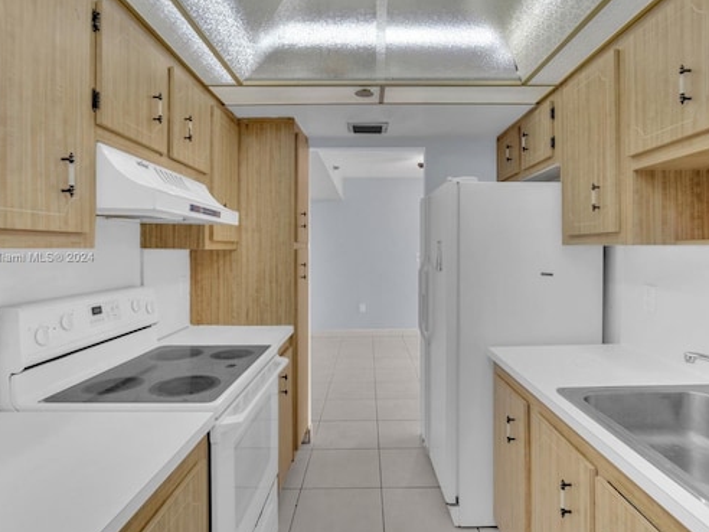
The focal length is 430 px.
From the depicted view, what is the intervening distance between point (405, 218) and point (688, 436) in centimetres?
540

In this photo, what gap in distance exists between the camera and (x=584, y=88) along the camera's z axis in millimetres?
1844

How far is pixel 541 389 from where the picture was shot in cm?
151

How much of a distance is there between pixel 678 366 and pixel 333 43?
6.53ft

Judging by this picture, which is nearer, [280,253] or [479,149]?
[280,253]

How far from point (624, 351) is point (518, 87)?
1.39 metres

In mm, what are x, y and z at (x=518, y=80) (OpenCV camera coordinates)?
(817, -926, 2092)

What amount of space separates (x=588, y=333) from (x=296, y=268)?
1.67m

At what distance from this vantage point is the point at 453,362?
2148 millimetres

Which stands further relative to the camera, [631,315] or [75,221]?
[631,315]

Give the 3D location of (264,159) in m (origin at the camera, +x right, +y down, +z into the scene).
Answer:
(-0.56, -0.66, 2.68)

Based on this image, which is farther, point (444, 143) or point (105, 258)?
point (444, 143)

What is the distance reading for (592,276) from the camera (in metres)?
2.11

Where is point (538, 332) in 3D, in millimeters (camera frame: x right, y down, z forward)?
(920, 331, 2115)

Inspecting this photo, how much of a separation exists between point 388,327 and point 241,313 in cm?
424

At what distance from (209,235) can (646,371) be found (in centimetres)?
208

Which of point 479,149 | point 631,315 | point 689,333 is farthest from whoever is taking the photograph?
point 479,149

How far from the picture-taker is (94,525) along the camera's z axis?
2.59 feet

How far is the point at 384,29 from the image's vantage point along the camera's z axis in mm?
1818

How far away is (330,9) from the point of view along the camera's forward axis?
1.74m

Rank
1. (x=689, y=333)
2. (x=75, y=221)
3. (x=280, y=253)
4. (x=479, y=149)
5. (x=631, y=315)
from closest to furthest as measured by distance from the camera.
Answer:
(x=75, y=221), (x=689, y=333), (x=631, y=315), (x=280, y=253), (x=479, y=149)

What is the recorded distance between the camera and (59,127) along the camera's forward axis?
3.84ft

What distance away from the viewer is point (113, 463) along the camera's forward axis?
1012 mm
